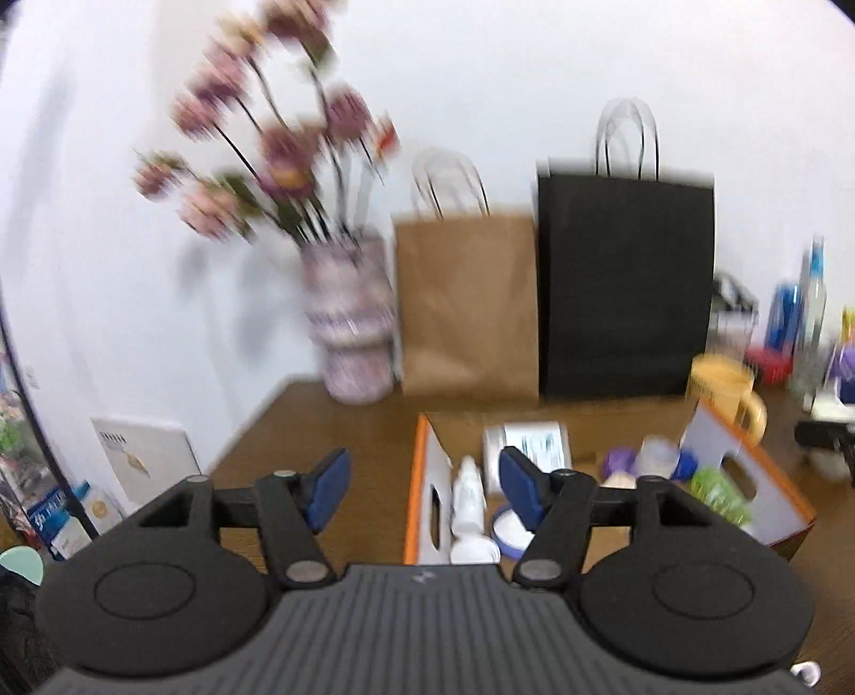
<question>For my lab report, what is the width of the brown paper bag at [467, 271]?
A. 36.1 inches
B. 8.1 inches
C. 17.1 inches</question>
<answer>B</answer>
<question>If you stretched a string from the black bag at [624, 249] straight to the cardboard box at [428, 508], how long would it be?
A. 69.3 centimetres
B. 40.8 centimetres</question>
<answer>B</answer>
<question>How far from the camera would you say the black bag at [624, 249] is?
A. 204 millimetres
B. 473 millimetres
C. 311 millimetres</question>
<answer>B</answer>
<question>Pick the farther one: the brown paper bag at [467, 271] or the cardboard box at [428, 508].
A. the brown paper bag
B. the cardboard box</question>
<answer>A</answer>
